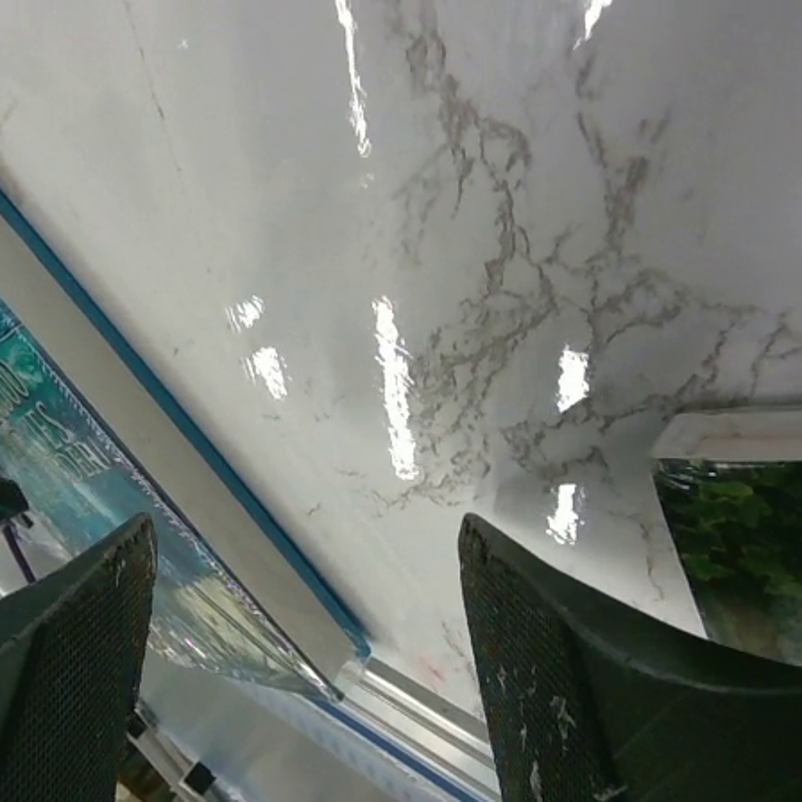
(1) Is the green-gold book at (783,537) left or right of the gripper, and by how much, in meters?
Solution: 0.065 right
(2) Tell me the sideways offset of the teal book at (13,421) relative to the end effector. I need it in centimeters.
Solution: 10.5 left
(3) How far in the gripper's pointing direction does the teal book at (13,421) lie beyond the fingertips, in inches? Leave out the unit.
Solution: 3.3
